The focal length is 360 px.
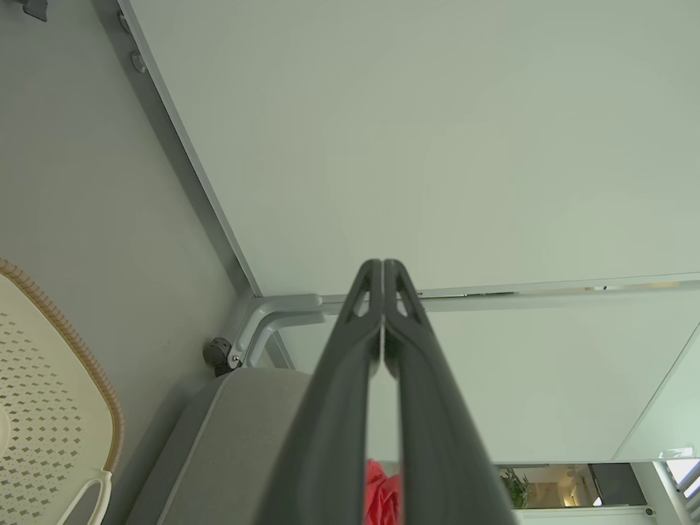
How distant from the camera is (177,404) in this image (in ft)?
2.42

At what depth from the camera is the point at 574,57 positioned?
1.704 ft

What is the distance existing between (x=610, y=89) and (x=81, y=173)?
850 millimetres

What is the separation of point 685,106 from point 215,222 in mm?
969

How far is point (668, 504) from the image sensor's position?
117.89 inches

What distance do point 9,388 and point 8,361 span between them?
0.146ft

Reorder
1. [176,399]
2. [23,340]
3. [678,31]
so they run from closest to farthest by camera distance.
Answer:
1. [23,340]
2. [678,31]
3. [176,399]

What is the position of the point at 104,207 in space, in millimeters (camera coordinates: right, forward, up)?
(-398, 592, 90)

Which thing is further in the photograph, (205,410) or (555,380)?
(555,380)

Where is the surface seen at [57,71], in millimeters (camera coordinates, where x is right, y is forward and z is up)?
(-427, 515, 280)

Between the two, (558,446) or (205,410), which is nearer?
(205,410)

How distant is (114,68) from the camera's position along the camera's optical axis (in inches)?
24.16

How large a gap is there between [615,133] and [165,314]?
0.90 m

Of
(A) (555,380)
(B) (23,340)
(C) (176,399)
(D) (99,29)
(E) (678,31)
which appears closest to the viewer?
(B) (23,340)

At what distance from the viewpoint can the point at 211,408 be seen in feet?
2.17

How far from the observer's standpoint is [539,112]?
58.1cm

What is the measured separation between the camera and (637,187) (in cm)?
64.0

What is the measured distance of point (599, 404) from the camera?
3.657 feet

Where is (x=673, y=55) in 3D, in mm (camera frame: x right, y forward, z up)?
(500, 491, 322)

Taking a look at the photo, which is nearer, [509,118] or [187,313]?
[509,118]

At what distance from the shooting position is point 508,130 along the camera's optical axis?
1.996 feet

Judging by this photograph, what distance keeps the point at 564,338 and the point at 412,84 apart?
781mm

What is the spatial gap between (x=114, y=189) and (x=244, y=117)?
252 mm
